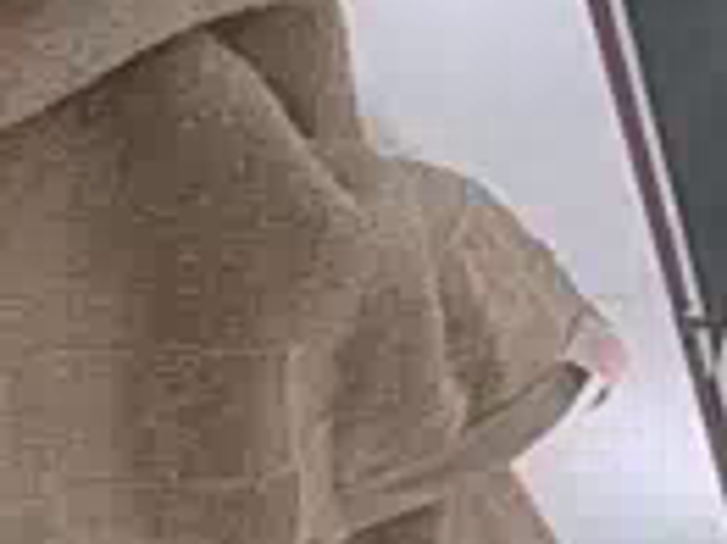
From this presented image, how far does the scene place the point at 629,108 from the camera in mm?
3344

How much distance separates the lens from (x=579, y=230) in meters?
0.565

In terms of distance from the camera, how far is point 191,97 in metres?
0.302

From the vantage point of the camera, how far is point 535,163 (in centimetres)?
52.4

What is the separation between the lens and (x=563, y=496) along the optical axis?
0.535m

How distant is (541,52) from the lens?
0.534 m

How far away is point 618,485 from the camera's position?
1.948 ft
